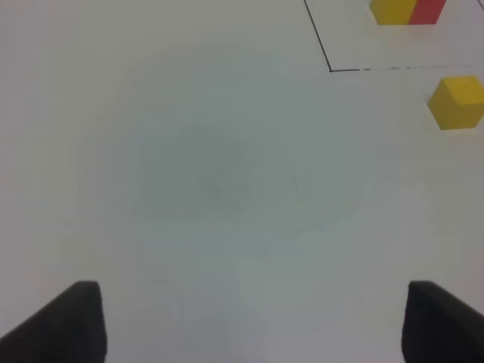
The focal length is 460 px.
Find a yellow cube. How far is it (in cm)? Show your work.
Pixel: (456, 103)
Endpoints: (455, 77), (458, 128)
Span in the image = sqrt((458 - 455)**2 + (128 - 77)**2) = 51 px
Actual span ~ 5.2 cm
Depth = focal length * actual span / span in the image = 460 * 5.2 / 51 = 46.9 cm
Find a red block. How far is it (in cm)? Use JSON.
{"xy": [420, 15], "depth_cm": 57.7}
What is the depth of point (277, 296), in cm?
37.9
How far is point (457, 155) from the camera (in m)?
0.47
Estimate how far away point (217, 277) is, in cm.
38.7
